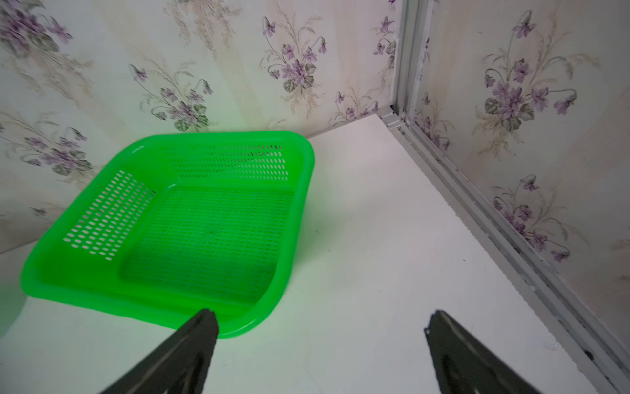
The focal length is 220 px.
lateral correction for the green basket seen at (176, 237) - left
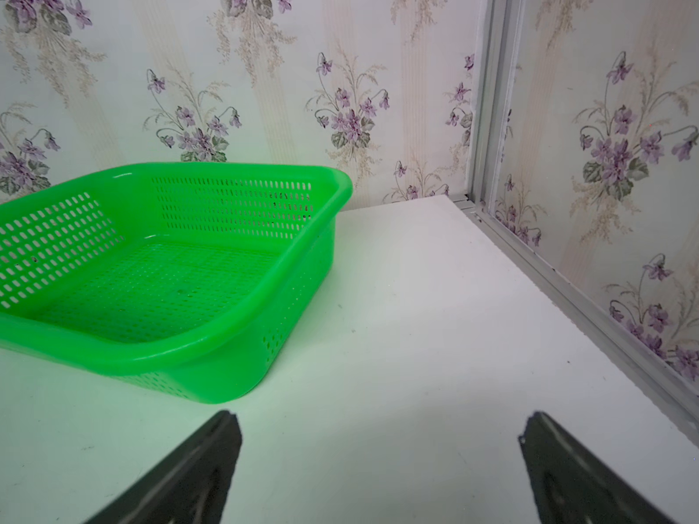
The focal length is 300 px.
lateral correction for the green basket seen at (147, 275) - left
